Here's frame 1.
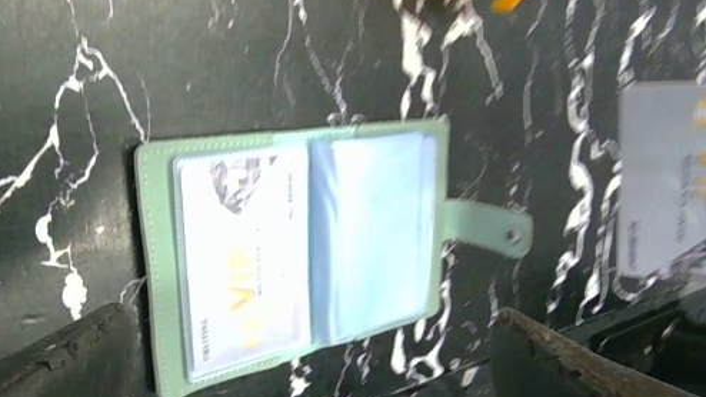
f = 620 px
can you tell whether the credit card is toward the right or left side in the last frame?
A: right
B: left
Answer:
B: left
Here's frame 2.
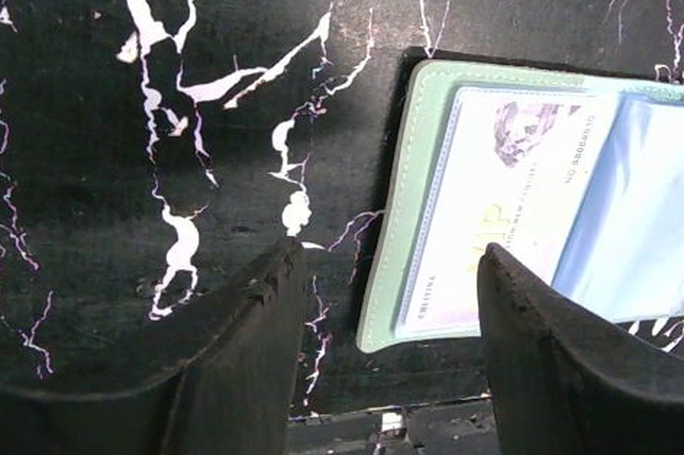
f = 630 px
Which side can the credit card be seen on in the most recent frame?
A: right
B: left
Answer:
A: right
